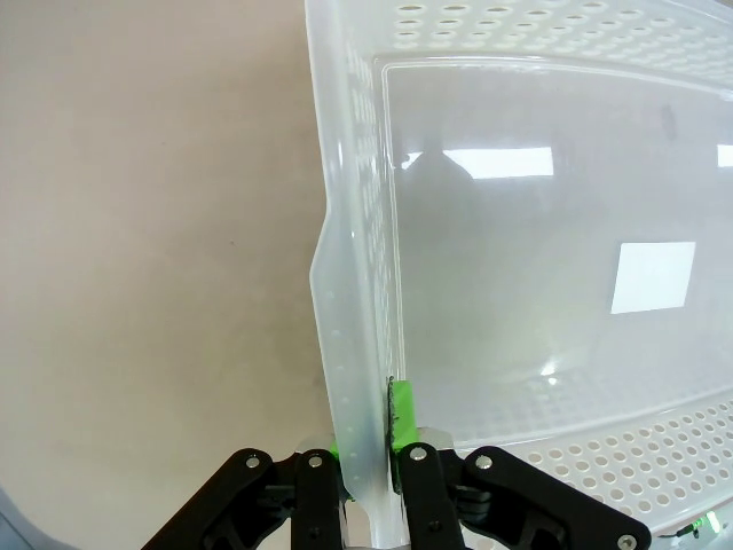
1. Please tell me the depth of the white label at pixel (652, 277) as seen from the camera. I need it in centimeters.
19.3 centimeters.
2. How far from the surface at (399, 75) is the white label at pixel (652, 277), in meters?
0.174 meters.
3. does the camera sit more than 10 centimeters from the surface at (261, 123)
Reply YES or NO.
YES.
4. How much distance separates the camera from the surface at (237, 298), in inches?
7.8 inches.
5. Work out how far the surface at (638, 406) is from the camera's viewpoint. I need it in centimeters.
22.0 centimeters.
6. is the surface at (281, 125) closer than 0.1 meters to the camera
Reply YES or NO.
NO.
